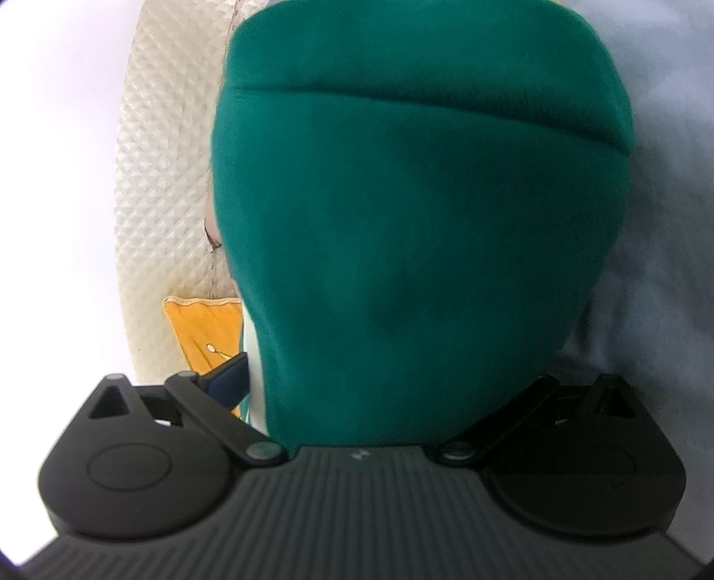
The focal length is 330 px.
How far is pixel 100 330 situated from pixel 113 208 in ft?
1.583

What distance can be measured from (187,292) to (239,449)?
109.0cm

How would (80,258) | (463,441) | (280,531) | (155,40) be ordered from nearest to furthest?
(280,531) → (463,441) → (155,40) → (80,258)

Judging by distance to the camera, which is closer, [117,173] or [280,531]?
[280,531]

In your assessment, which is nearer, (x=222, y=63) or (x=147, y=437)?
(x=147, y=437)

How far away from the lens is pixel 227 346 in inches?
35.86

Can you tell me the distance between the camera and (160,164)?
33.14 inches

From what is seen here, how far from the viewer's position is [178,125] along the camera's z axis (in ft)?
2.689

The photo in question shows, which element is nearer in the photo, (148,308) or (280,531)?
(280,531)

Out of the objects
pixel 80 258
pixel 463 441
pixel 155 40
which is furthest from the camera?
pixel 80 258

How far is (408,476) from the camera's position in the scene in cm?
4.9

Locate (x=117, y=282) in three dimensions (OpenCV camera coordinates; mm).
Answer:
(-877, 20, 935)

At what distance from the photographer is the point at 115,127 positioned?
777 mm

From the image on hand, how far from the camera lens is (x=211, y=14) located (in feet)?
2.362

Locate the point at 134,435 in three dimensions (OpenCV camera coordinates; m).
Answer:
(-0.047, 0.033, 0.049)

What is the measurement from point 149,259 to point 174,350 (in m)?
0.344

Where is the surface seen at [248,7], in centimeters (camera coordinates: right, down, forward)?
(-37.0, -87.2, 74.8)

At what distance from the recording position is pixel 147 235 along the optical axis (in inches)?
35.23

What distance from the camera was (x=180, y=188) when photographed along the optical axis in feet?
2.901

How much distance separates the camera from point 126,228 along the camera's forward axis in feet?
2.842

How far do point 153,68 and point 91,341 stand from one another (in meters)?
1.030

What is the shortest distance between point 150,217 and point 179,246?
0.140 metres

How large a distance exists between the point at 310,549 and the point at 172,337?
120.3 cm
